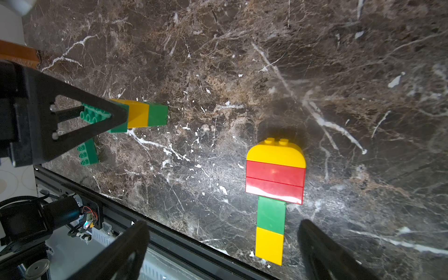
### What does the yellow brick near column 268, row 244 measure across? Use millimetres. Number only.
32

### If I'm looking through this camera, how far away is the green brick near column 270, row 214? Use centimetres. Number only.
18

